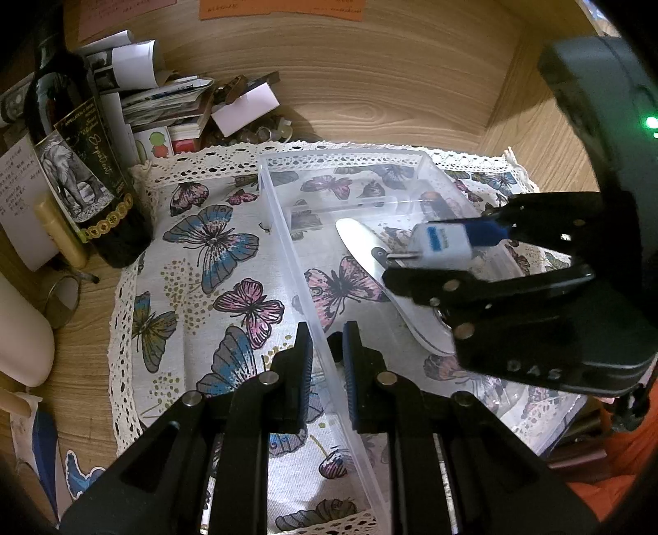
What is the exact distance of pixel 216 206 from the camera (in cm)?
23.3

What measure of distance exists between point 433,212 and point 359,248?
0.10 m

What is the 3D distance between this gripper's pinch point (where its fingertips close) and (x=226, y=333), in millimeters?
85

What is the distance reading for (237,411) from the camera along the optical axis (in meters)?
0.06

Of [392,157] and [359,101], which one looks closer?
[392,157]

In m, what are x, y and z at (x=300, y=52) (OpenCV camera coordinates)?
(-0.038, -0.277, 0.240)

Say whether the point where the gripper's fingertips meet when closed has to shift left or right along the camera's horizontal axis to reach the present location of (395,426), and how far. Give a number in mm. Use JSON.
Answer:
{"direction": "right", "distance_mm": 18}

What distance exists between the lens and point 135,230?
189 millimetres

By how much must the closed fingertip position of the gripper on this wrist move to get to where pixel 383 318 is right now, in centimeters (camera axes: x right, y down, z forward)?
(4.3, 0.7, 6.1)

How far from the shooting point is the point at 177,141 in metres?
0.20

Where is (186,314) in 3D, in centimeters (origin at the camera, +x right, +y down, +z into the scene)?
(-11.2, 3.8, 17.3)

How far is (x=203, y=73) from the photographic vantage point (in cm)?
22.2

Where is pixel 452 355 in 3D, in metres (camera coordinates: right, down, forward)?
(0.100, 0.073, 0.179)

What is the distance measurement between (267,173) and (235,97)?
0.13 m

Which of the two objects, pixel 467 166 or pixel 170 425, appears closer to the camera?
pixel 170 425

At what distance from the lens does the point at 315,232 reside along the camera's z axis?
234 mm

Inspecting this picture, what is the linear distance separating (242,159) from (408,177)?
0.567 ft

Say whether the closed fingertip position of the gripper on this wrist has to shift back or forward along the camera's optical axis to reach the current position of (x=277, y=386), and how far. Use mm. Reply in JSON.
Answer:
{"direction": "back", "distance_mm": 57}

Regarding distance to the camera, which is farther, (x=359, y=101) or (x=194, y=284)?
(x=359, y=101)

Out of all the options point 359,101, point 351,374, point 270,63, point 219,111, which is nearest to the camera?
point 351,374

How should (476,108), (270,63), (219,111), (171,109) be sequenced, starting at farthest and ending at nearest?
(476,108), (270,63), (219,111), (171,109)

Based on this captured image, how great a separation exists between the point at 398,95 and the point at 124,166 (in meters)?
0.39

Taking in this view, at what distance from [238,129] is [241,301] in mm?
191

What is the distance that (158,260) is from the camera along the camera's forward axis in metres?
0.19

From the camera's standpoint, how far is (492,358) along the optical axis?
64 mm

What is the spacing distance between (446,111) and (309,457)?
20.43 inches

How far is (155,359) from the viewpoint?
14.5 centimetres
